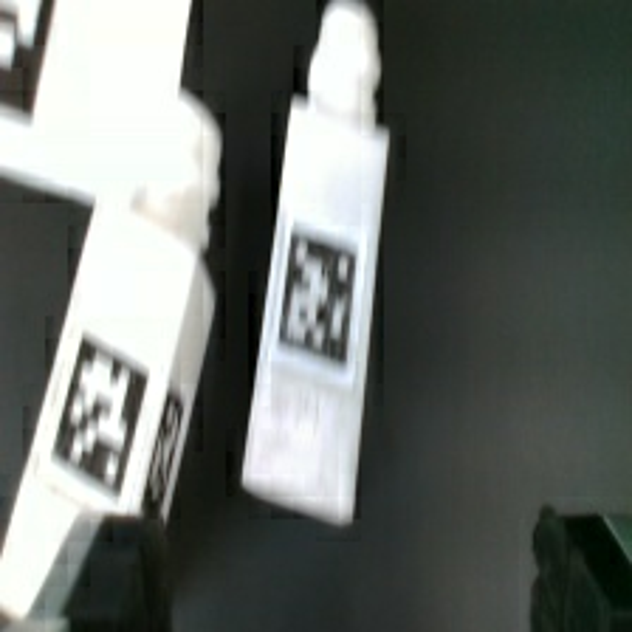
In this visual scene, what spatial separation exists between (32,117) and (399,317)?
141 millimetres

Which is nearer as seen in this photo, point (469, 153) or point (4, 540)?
point (4, 540)

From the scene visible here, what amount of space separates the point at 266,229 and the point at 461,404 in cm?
7.7

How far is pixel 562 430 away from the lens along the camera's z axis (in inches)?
6.11

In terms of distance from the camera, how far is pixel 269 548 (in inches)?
5.62

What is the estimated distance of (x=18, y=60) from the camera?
6.62 inches

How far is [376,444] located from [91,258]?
0.10 metres

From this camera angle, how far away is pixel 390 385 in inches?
6.09

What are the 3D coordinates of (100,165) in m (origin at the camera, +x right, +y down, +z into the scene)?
(-0.080, -0.030, 0.162)

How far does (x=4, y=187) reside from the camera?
0.522 ft

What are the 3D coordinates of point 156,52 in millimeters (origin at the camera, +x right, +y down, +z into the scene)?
(-63, -56, 171)

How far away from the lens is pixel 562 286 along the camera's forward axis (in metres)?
0.16

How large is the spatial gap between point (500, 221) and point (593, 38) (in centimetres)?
6.5

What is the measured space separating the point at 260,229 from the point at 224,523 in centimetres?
5.9

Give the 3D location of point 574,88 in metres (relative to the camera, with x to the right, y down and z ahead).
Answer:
(0.102, -0.050, 0.179)

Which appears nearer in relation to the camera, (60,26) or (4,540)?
(4,540)

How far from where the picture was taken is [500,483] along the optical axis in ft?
0.49

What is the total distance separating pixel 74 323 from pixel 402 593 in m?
0.11

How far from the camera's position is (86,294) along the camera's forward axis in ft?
0.42

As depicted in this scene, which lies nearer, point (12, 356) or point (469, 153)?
point (12, 356)

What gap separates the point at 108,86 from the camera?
168 millimetres
